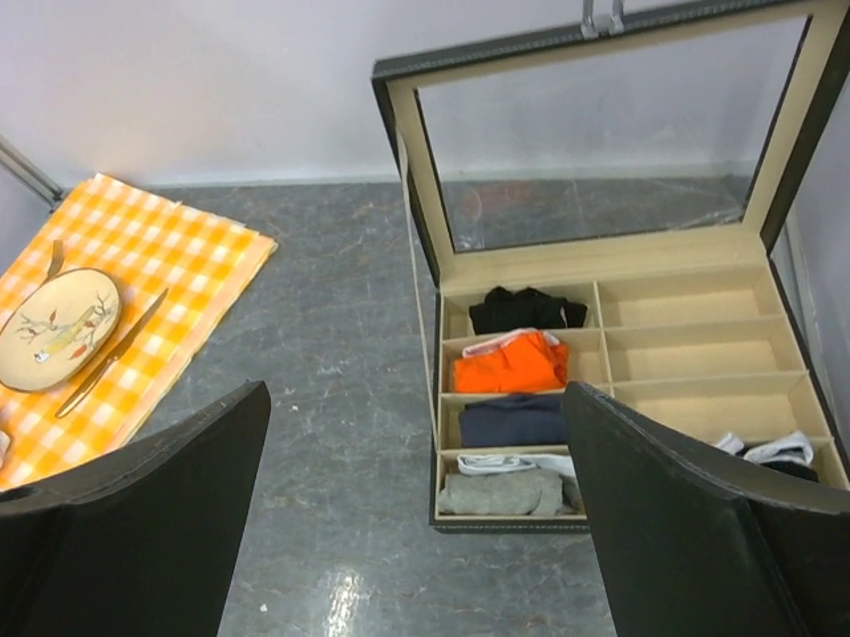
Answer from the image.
Seen from the wrist camera, the garment near (506, 311) is offset from the fingertips by 9 centimeters to the right.
